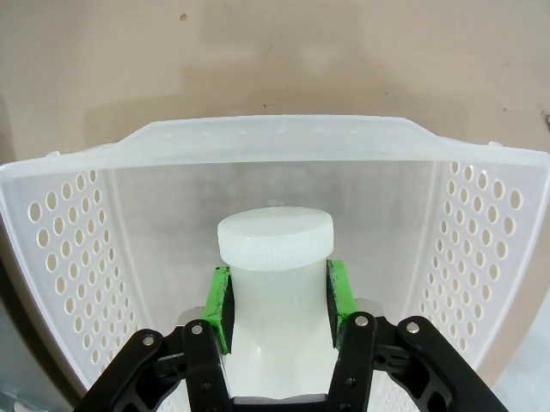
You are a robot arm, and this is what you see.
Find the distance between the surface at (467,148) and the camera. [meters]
I'd say 0.084m.

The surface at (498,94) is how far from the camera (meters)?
Somewhere near 0.146m.

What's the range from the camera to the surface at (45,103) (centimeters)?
About 13.9cm from the camera.

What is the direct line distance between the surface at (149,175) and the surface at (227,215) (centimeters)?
That's roughly 4.9cm.

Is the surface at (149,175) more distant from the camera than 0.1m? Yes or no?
yes

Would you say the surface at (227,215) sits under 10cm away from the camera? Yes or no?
no

